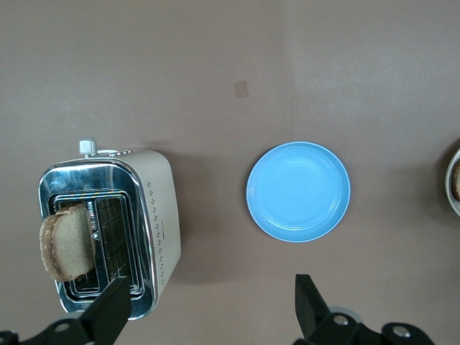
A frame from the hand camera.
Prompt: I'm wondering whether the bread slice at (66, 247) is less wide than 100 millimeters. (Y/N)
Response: Y

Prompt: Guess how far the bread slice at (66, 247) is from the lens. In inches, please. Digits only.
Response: 15

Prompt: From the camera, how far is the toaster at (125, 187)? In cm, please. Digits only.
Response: 38

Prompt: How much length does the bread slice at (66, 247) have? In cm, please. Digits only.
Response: 10

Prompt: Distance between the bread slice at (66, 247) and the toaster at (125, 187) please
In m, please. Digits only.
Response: 0.11

